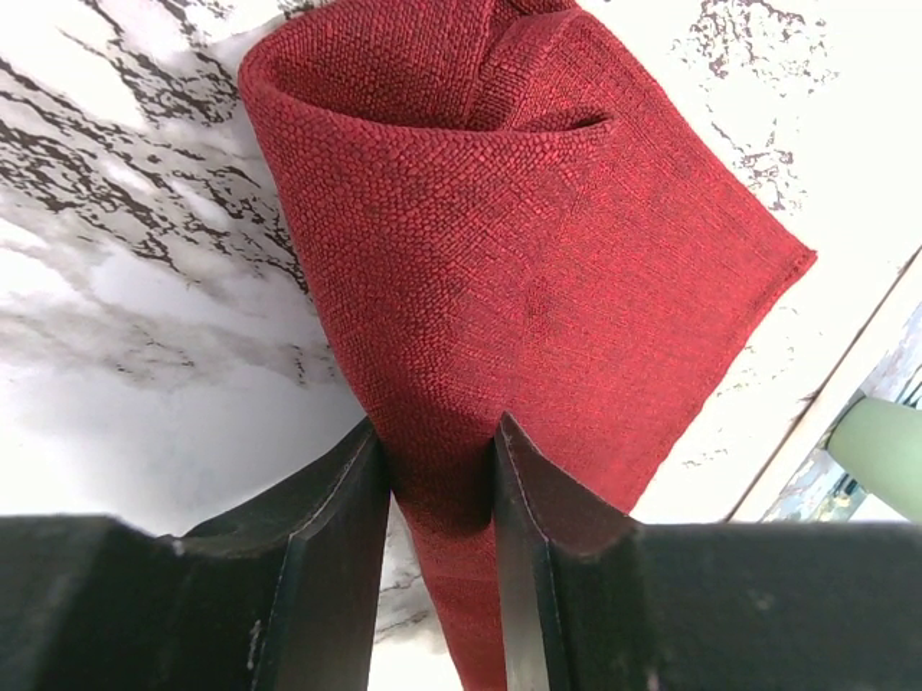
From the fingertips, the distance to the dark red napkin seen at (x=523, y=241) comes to 5.5 centimeters.
